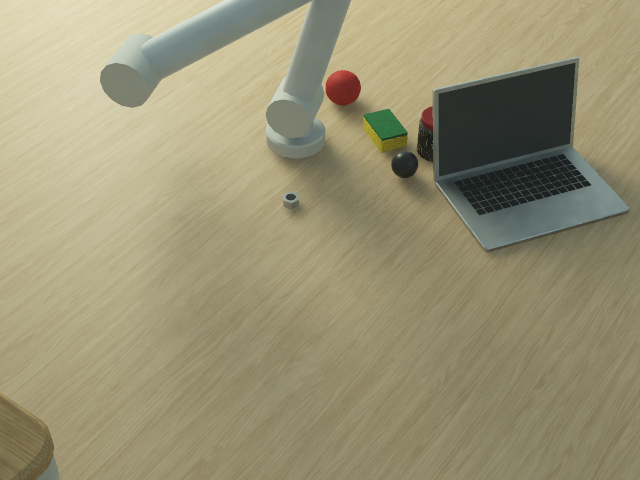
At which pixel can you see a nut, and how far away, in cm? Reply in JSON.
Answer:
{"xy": [290, 200], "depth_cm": 203.6}

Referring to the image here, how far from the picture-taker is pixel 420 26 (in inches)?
100.81

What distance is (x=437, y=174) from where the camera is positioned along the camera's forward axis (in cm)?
208.8

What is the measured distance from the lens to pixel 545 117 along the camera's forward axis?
2120mm

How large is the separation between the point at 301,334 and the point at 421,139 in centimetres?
56.7

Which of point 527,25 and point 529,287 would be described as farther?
point 527,25

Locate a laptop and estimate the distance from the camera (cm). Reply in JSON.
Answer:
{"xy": [516, 157], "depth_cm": 214.3}

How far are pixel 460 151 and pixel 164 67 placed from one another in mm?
629

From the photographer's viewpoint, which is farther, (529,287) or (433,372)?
(529,287)

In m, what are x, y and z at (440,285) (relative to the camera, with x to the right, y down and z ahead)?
(0.226, 0.085, 1.890)

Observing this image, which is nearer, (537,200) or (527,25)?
(537,200)

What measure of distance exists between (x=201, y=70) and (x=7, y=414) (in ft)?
4.718

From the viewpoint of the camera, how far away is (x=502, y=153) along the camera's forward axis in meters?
2.124

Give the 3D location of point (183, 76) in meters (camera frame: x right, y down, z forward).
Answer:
(-0.323, -0.387, 2.384)

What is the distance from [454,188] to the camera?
207.7cm

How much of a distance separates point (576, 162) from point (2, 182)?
1.208 meters

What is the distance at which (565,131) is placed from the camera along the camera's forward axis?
7.080 feet

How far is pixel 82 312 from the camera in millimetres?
1829

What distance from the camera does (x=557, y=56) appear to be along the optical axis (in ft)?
8.092
